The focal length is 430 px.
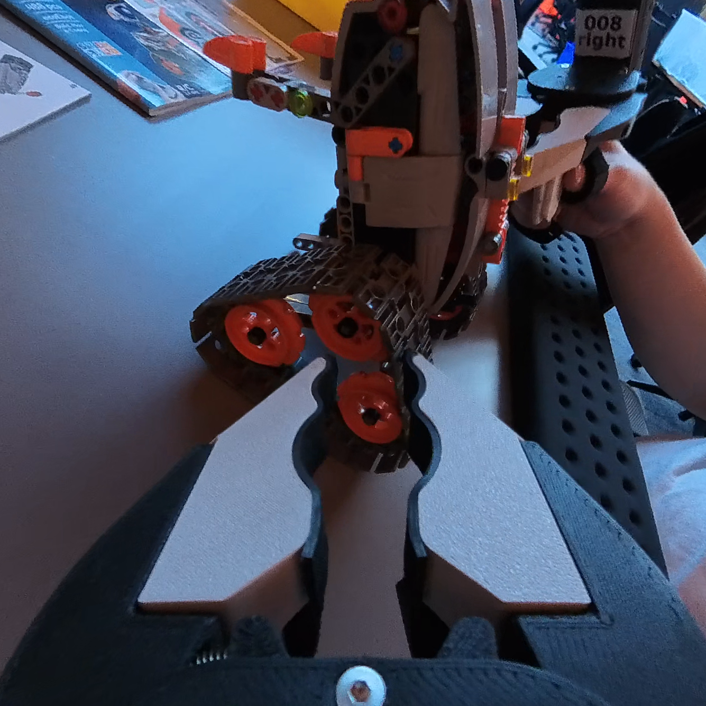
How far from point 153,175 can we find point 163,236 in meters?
0.049

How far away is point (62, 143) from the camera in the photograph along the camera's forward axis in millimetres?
247

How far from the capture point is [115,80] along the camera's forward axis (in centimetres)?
29.1

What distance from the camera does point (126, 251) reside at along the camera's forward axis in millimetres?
221

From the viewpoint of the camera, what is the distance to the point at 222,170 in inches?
11.58

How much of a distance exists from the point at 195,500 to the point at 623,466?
0.274m

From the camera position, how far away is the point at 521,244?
39.8 centimetres

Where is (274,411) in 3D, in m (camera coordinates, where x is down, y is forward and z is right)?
(0.016, 0.106, -0.019)

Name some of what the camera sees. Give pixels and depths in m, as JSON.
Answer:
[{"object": "grey table", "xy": [30, 274], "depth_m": 0.192}, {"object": "blue booklet", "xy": [102, 33], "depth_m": 0.317}]

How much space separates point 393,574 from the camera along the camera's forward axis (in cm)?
17.5

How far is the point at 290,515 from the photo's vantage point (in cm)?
7.5

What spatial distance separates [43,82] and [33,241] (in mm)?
123

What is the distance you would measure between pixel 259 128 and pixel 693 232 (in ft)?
3.480

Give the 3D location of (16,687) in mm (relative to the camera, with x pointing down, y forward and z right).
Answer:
(43, 52, -43)

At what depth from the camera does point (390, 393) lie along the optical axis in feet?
0.565

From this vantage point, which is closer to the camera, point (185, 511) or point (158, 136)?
point (185, 511)
